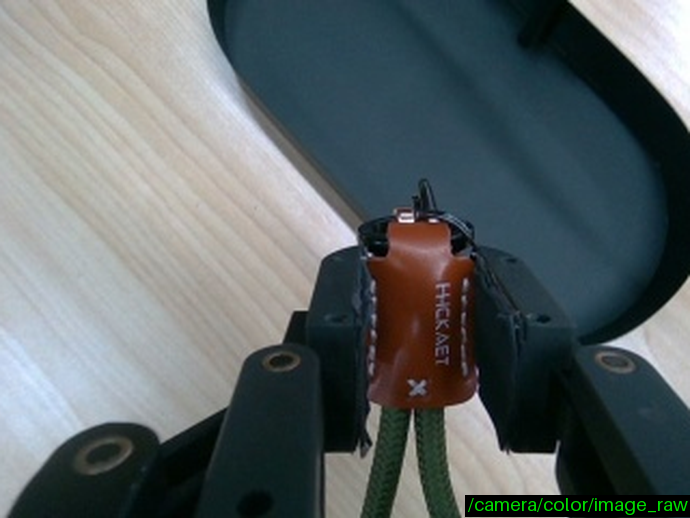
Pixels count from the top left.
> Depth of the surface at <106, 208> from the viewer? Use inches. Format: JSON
{"value_in": 10.3}
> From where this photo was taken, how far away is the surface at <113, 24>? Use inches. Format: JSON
{"value_in": 10.8}
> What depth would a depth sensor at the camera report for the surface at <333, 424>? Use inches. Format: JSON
{"value_in": 3.0}
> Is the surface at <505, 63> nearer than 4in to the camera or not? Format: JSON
{"value": false}
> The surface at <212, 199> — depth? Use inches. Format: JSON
{"value_in": 10.2}
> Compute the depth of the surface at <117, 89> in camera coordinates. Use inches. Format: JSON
{"value_in": 10.6}
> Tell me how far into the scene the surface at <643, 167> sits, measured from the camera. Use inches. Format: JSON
{"value_in": 9.9}
